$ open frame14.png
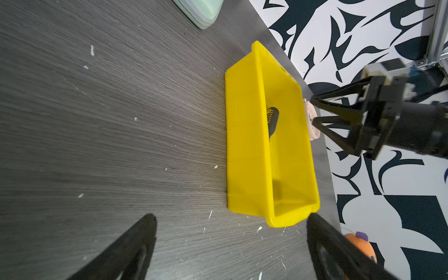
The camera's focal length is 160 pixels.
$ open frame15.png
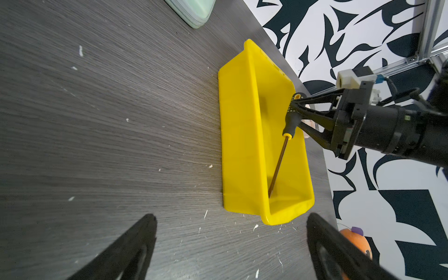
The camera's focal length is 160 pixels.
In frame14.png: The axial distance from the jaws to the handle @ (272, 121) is 220 millimeters.
